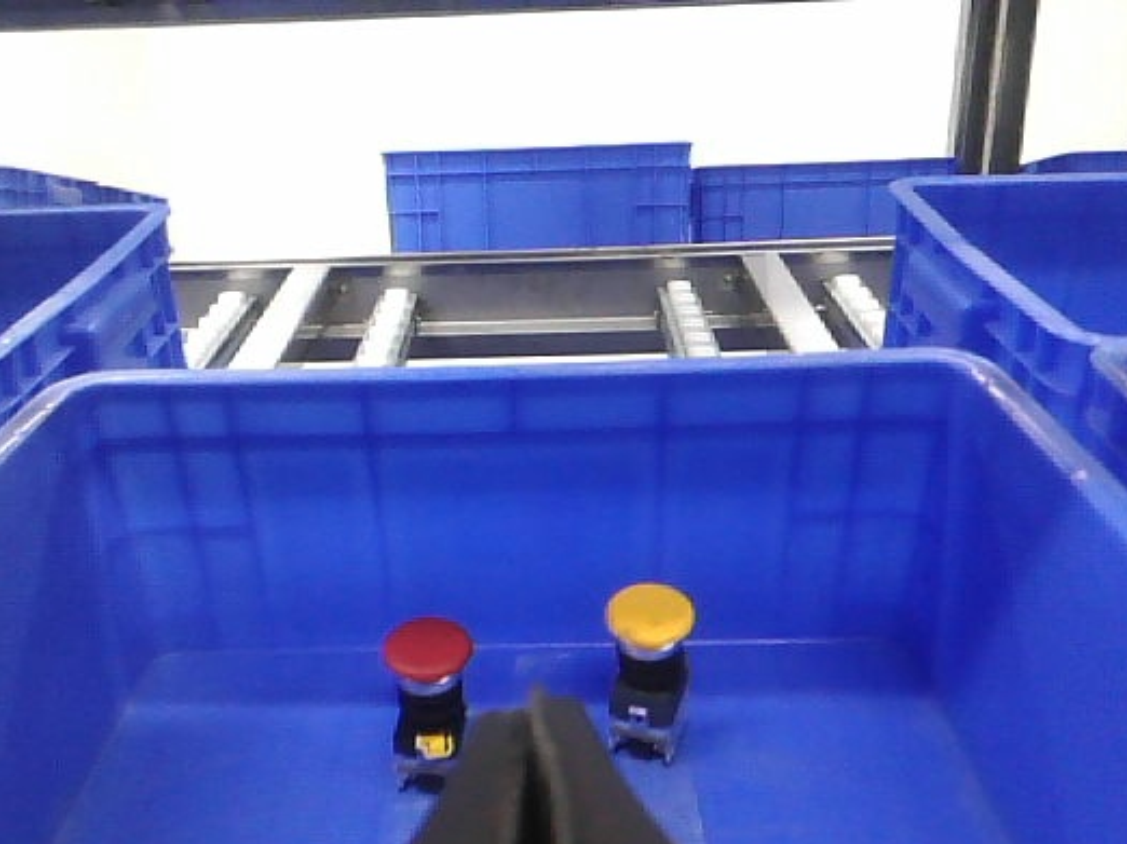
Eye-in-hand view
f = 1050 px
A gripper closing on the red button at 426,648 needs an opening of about thirty-seven millimetres.
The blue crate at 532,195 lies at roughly one thousand four hundred fifteen millimetres from the camera.
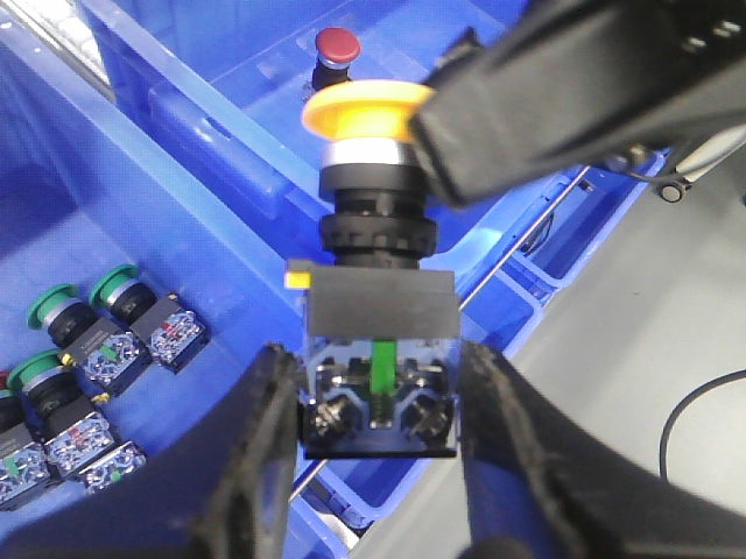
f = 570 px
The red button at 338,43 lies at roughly four hundred ninety-eight millimetres from the camera.
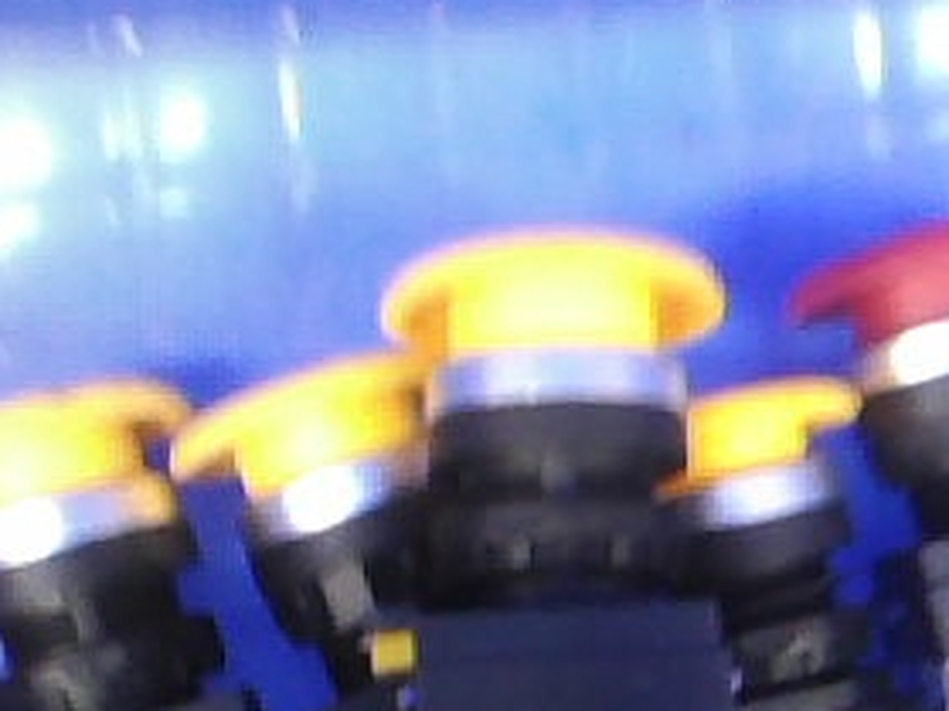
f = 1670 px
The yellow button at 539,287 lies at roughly one hundred seventy-eight millimetres from the camera.
